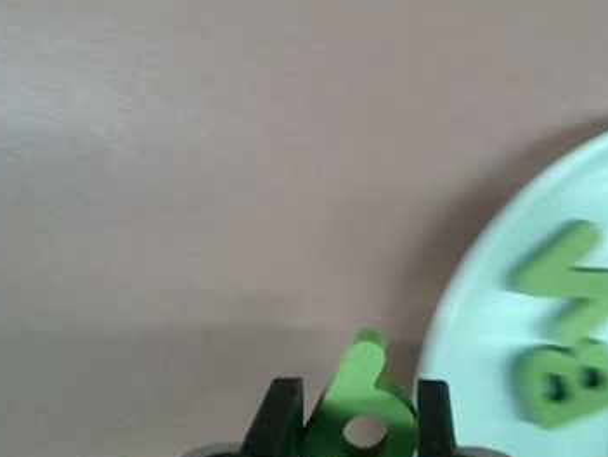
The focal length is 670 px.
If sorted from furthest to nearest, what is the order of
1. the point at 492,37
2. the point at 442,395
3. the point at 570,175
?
the point at 492,37
the point at 570,175
the point at 442,395

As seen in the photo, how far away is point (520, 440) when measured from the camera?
0.21 m

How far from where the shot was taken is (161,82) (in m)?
0.22

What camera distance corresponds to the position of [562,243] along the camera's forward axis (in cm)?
20.1

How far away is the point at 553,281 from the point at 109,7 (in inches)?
6.50

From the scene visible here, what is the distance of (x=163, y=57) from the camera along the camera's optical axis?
220mm

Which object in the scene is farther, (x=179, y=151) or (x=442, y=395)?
(x=179, y=151)

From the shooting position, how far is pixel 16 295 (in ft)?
0.76

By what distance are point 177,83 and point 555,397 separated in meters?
0.16

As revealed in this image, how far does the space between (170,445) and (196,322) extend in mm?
41

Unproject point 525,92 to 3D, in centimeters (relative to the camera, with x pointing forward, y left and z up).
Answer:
(21.0, -7.2, 4.4)

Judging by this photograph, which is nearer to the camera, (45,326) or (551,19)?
(551,19)

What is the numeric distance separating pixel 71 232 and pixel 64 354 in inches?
1.54

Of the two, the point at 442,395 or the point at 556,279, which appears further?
the point at 556,279

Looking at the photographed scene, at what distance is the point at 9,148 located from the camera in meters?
0.23

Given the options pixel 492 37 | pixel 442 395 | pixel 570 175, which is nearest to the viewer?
pixel 442 395

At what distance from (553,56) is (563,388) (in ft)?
0.35

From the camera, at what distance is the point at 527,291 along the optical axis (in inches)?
8.00

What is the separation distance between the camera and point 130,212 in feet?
0.74

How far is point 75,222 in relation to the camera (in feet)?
0.74

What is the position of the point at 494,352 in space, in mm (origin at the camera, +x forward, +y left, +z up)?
(209, -60, -39)

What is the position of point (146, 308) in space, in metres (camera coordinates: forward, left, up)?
(0.227, 0.050, -0.025)

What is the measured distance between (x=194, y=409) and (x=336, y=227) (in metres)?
0.07
